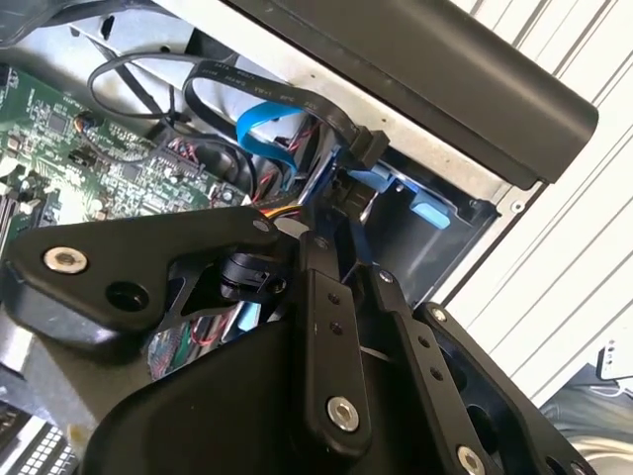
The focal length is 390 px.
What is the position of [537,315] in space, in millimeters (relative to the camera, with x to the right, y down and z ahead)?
(214, 76, 374)

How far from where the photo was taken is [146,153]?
0.29m

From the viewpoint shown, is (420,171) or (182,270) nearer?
(182,270)

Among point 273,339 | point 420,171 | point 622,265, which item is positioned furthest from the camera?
point 622,265

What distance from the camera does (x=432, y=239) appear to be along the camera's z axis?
20.0cm

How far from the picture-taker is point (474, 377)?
0.10 meters

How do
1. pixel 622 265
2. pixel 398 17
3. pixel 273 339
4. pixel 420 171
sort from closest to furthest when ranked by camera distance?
pixel 273 339
pixel 398 17
pixel 420 171
pixel 622 265

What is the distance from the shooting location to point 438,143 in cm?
13.8

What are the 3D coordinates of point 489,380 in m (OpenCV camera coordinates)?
(0.042, 0.035, 0.095)

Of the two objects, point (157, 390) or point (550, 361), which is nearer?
point (157, 390)

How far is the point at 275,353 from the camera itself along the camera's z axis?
0.08 meters

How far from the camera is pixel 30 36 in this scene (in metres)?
0.27

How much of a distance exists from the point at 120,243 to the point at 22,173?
0.956 feet

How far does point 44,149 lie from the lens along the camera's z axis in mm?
292

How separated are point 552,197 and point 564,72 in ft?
0.32

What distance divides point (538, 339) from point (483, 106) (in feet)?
1.10

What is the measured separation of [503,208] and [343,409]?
115mm

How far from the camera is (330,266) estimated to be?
115 mm

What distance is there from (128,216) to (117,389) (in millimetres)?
278

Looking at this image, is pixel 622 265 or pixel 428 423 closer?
pixel 428 423

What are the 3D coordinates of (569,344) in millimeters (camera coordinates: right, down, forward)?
(254, 108, 388)

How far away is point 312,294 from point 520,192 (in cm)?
10.0

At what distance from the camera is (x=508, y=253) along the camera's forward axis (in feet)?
1.14
